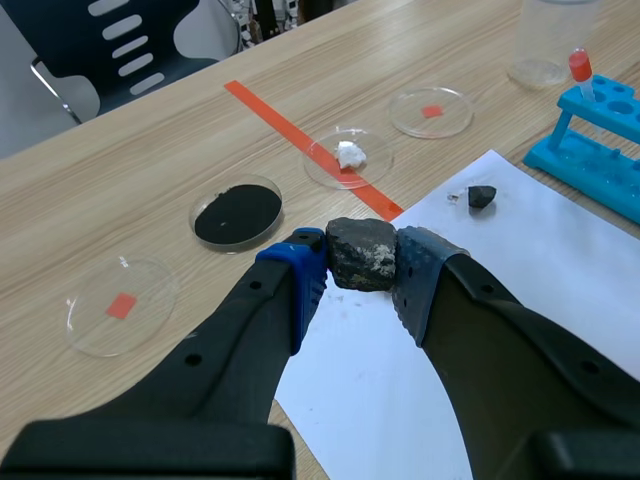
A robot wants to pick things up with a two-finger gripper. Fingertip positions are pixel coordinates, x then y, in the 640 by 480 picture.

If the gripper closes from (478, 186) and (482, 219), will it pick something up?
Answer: Yes

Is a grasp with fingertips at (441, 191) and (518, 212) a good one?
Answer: Yes

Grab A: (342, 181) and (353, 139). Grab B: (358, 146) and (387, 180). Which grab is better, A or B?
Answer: A

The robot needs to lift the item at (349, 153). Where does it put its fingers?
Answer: [[325, 161], [375, 157]]

